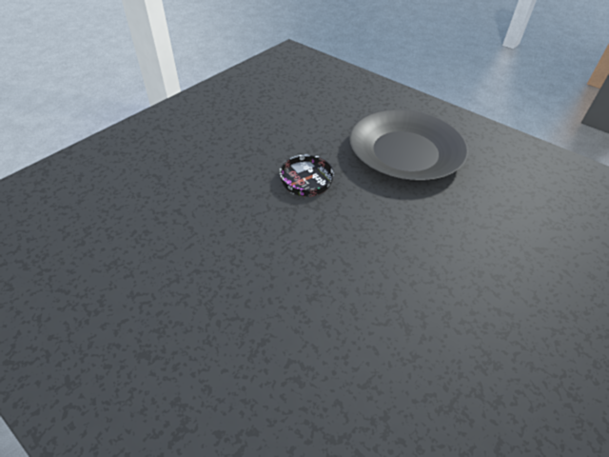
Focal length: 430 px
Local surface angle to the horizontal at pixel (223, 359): 0 deg
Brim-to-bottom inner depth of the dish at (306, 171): 1.1cm
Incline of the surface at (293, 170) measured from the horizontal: 1 deg
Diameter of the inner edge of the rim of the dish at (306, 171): 7.1cm
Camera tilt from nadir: 43 deg
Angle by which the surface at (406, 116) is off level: 25 deg
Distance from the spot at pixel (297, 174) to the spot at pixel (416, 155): 18.1cm
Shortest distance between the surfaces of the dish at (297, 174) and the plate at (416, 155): 4.0cm
